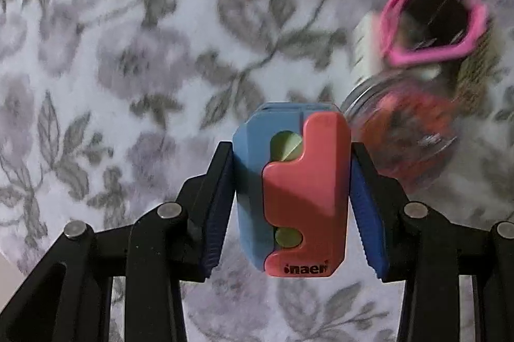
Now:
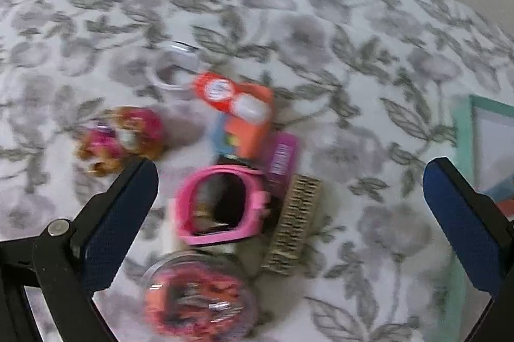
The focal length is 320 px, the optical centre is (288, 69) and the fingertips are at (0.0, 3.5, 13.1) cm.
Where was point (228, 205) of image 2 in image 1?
[442, 20]
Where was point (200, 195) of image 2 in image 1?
[408, 10]
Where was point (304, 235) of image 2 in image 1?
[483, 71]
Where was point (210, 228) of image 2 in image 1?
[420, 46]
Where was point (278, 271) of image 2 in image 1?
[463, 106]
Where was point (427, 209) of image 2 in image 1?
out of view
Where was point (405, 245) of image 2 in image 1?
out of view
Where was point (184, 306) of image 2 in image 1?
[395, 141]
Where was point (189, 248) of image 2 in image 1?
[395, 69]
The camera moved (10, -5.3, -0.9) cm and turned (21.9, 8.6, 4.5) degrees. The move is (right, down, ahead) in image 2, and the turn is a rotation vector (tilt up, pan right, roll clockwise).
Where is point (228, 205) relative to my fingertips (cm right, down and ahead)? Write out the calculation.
Match in image 1: (442, 20)
Lens distortion: too large to triangulate
Depth: about 18.3 cm
Right of the camera: about -3.7 cm
Down from the camera: about 8.5 cm
From the fingertips = (right, down, depth) - fingertips = (-3.7, 8.5, 18.3) - (0.0, 3.5, 13.1) = (-3.7, 5.0, 5.2) cm
Between the fingers? no
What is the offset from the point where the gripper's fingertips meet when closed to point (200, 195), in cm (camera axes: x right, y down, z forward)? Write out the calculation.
Match in image 1: (408, 10)
Lens distortion: too large to triangulate
Depth: about 19.1 cm
Right of the camera: about -5.7 cm
Down from the camera: about 8.2 cm
From the fingertips = (right, down, depth) - fingertips = (-5.7, 8.2, 19.1) - (0.0, 3.5, 13.1) = (-5.7, 4.7, 6.0) cm
Between the fingers? no
